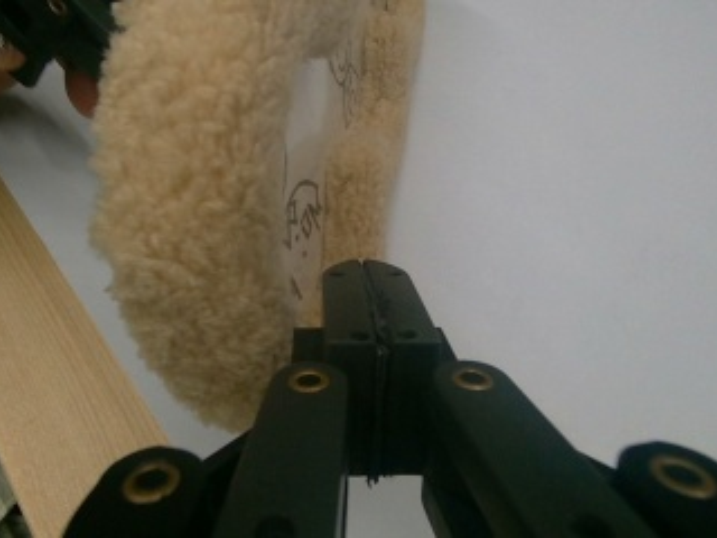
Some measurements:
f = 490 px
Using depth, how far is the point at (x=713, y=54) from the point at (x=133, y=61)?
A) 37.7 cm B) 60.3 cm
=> A)
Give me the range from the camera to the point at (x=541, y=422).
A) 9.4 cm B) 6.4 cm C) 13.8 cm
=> B)
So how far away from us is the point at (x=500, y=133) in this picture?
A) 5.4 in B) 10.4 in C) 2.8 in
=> B)
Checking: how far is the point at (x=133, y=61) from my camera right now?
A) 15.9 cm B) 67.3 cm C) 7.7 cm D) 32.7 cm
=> C)
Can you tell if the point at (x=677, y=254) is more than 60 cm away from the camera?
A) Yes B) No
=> B)
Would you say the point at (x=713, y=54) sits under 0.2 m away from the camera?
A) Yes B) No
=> B)
